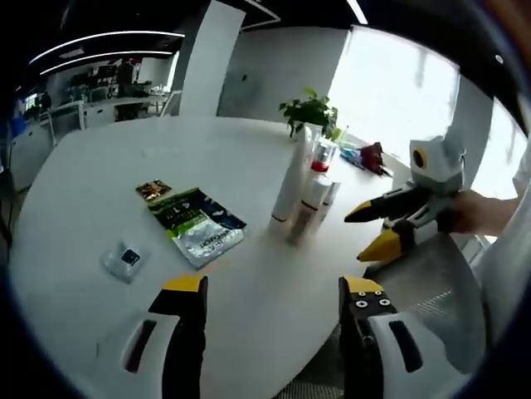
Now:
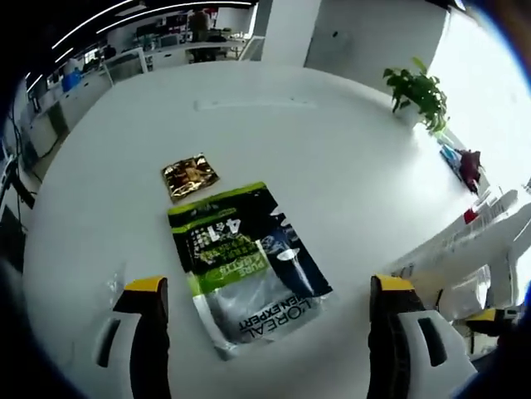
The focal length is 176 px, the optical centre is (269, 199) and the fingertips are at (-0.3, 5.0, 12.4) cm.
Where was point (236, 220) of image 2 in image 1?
[187, 203]
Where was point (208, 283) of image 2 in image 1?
[179, 231]
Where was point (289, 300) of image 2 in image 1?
[224, 231]
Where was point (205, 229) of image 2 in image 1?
[171, 208]
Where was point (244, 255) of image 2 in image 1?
[194, 216]
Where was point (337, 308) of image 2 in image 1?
[254, 235]
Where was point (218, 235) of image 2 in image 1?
[179, 210]
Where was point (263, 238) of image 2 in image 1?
[203, 208]
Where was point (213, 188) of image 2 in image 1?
[169, 193]
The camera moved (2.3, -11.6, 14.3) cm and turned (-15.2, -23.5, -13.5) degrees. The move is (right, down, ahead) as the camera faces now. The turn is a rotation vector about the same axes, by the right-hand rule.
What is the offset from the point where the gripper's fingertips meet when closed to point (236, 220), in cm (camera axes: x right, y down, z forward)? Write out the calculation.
Match in image 1: (187, 203)
Lens distortion: small
With the camera's turn undone = (187, 203) rotated by (15.2, 23.5, 13.5) degrees = (269, 147)
Disparity in y = 147 - 220 = -73 px
Pixels from centre = 147 - 199 = -52 px
Depth = (focal length * move down - pixels from centre * move ahead) / disparity = (176 * (-11.6) - (-52) * 14.3) / (-73) = (-2041.6 - (-743.6)) / (-73) = -1298 / (-73) = 17.8 cm
Right of the camera = (x - centre x) * depth / focal length = (236 - 269) * 17.8 / 176 = -3.3 cm
Down from the camera = (y - centre y) * depth / focal length = (220 - 199) * 17.8 / 176 = 2.1 cm
Offset = (right, down, depth) - fingertips = (-3.3, 2.1, 17.8) - (-0.3, 5.0, 12.4) = (-3.0, -2.9, 5.4) cm
Between the fingers? no
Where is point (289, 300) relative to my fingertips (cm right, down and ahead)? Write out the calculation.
Match in image 1: (224, 231)
Lens distortion: too large to triangulate
Depth by eye: about 13.7 cm
Right of the camera: about 1.8 cm
Down from the camera: about 9.0 cm
Offset = (right, down, depth) - fingertips = (1.8, 9.0, 13.7) - (-0.3, 5.0, 12.4) = (2.1, 4.0, 1.3) cm
Between the fingers? no
